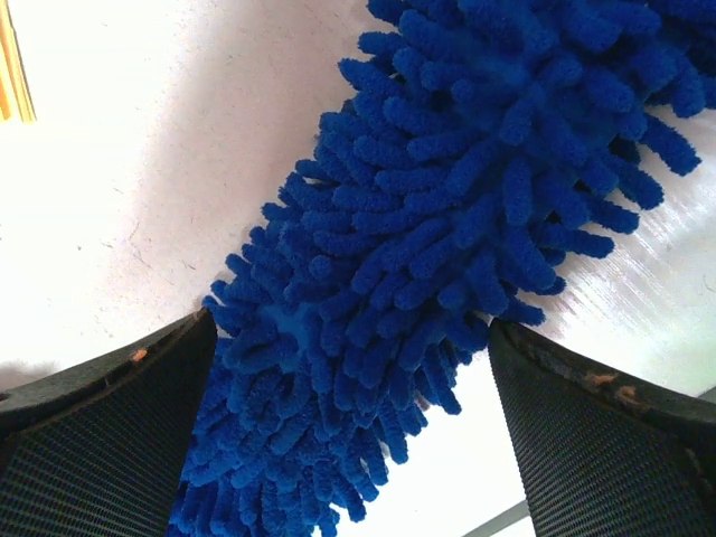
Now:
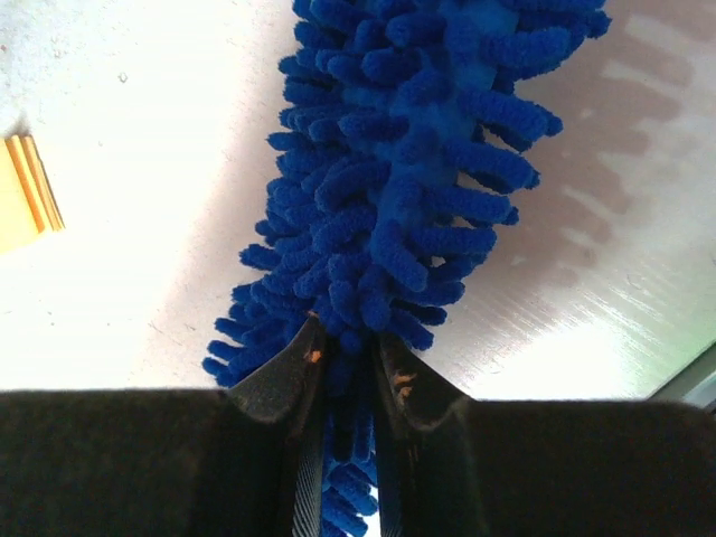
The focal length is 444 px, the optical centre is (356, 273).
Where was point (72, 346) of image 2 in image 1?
[24, 269]
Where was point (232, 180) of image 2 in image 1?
[275, 100]
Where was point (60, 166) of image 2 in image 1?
[42, 42]
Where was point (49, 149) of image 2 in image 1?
[28, 16]
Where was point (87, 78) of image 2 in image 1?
out of view
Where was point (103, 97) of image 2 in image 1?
out of view
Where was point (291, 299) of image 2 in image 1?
[356, 246]
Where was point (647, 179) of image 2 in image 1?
out of view
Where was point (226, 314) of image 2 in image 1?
[240, 255]
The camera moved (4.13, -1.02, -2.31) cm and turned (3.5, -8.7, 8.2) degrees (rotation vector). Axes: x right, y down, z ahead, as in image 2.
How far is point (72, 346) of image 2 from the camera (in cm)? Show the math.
Match in image 1: (24, 269)
Lens distortion: small
Without the rotation = (24, 269) rotated by (-3.5, 8.7, -8.2) degrees = (122, 334)
Shift in x = 122 - 72 = 50 px
Pixels from centre = 122 - 356 = -234 px
Depth = (focal length * move right - pixels from centre * move ahead) / shift = (444 * 4.13 - (-234) * (-2.31)) / 50 = (1833.72 - 540.54) / 50 = 1293.18 / 50 = 25.9 cm
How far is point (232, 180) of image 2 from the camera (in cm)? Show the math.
Match in image 1: (275, 100)
Lens distortion: small
Without the rotation = (275, 100) rotated by (-3.5, 8.7, -8.2) degrees = (323, 141)
Shift in x = 323 - 232 = 91 px
Pixels from centre = 323 - 356 = -33 px
Depth = (focal length * move right - pixels from centre * move ahead) / shift = (444 * 4.13 - (-33) * (-2.31)) / 91 = (1833.72 - 76.23) / 91 = 1757.49 / 91 = 19.3 cm
